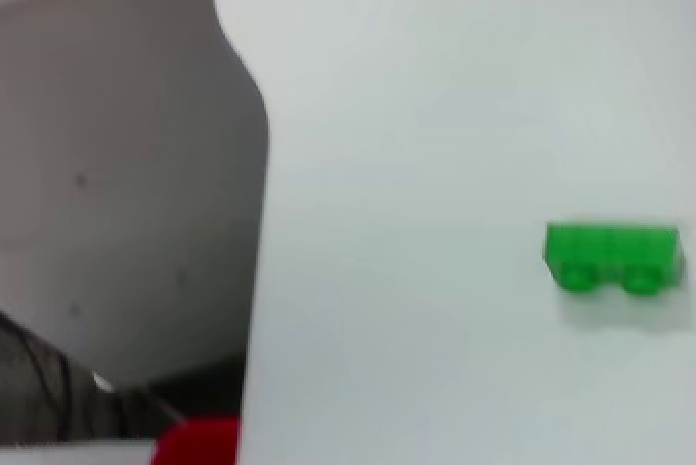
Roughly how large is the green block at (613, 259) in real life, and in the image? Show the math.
True size ≈ 3.3 cm
Endpoints: (543, 257), (682, 261)
Size in the image = √((682 − 543)² + (261 − 257)²) = 139 px
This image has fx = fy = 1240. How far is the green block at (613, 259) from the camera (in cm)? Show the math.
Distance = focal length × true size / size in the image = 1240 × 3.3 / 139 = 29.4 cm
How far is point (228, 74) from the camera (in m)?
0.782
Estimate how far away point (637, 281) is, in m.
0.297
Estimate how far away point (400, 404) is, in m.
0.310
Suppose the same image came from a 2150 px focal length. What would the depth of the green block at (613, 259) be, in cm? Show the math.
Distance = focal length × true size / size in the image = 2150 × 3.3 / 139 = 51.0 cm
